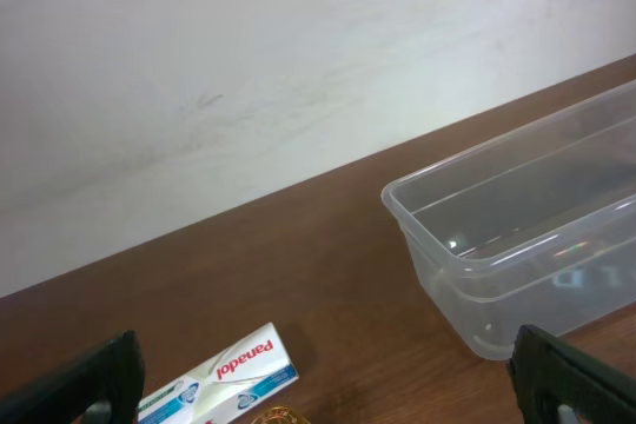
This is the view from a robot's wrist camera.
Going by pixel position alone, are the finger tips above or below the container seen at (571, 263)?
Below.
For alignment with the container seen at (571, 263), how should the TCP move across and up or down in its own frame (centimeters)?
Right 14 centimeters, down 5 centimeters.
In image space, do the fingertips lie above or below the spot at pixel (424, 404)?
Above.
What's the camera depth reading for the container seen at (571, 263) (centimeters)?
22 centimeters.
